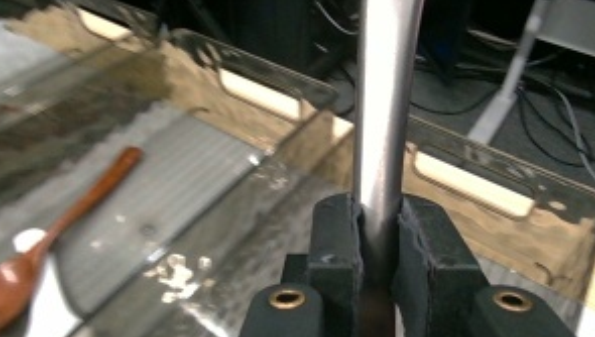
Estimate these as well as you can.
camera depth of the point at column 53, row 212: 33 centimeters
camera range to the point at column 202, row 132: 39 centimeters
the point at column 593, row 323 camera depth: 25 centimeters
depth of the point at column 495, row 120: 145 centimeters
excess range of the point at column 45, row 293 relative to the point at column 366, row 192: 19 centimeters
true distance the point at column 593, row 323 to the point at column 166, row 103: 37 centimeters
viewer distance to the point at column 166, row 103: 41 centimeters
